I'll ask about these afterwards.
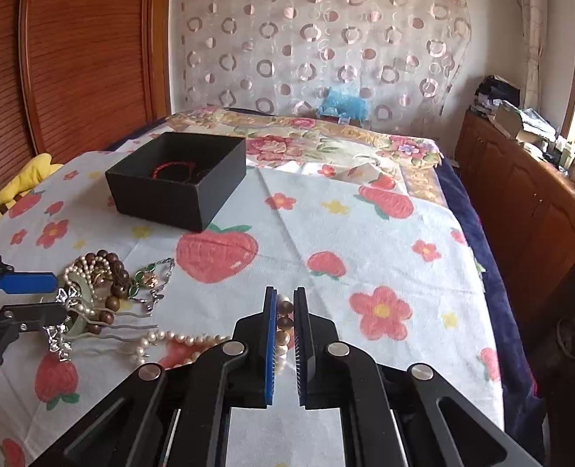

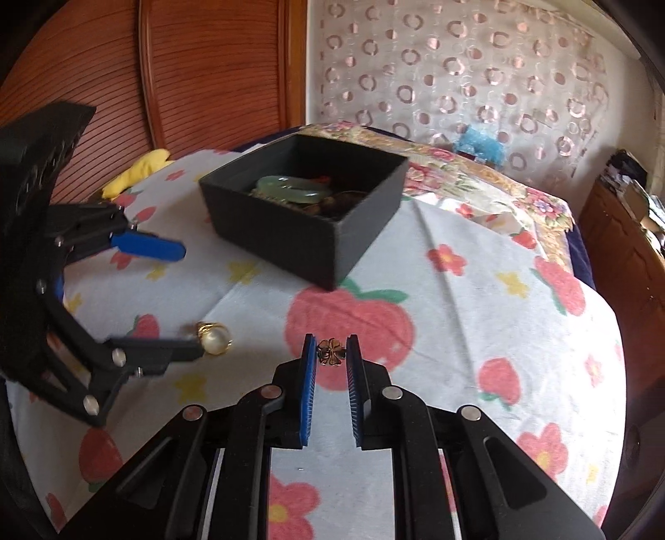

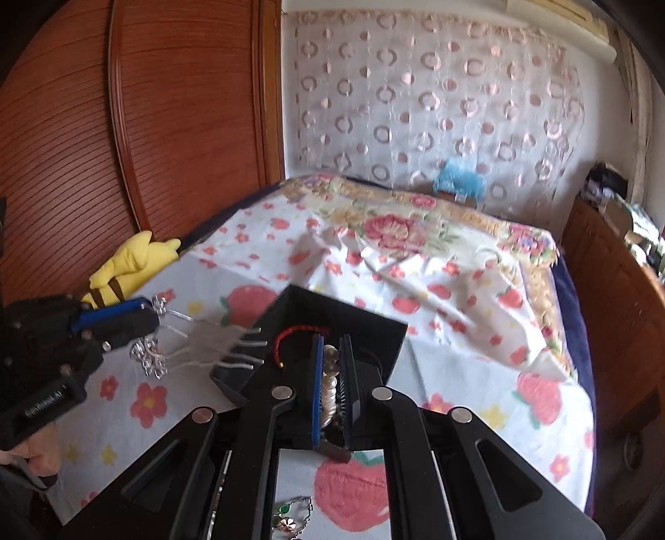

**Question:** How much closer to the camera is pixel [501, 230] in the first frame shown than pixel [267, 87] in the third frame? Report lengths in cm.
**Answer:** 42.1 cm

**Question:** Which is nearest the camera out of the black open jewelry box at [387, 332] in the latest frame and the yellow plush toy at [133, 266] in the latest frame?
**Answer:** the black open jewelry box

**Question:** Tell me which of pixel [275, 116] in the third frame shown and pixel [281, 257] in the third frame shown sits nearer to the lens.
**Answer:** pixel [281, 257] in the third frame shown

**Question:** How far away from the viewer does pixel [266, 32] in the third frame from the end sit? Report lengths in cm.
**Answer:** 160.1 cm

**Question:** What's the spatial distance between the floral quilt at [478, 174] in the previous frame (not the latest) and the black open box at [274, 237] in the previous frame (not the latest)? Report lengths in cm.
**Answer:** 116.1 cm

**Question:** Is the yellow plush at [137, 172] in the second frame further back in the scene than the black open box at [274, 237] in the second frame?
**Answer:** yes

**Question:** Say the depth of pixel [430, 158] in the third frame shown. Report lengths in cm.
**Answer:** 165.0 cm

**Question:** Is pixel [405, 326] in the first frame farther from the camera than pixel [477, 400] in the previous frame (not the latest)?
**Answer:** yes

